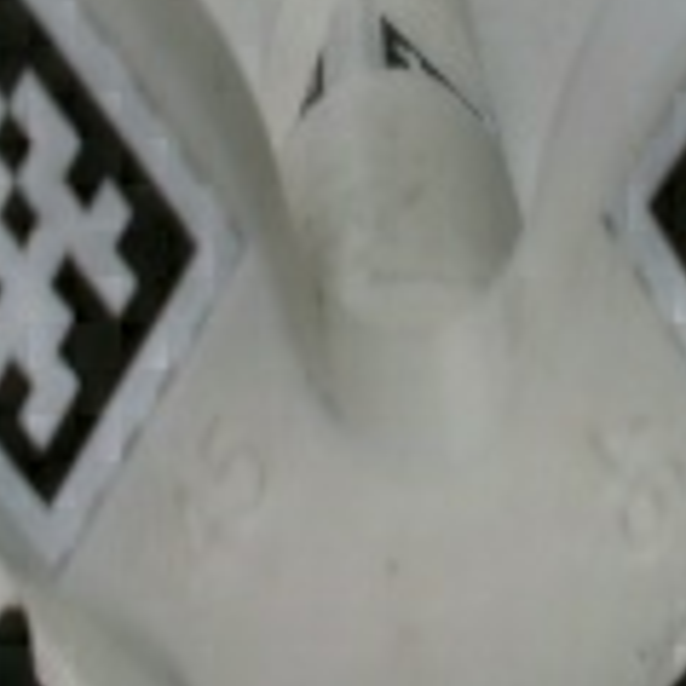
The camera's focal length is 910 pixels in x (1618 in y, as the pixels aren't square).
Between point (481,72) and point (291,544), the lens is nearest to point (291,544).
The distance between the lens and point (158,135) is 7.3 cm.
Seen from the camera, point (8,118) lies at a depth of 7.2 cm.
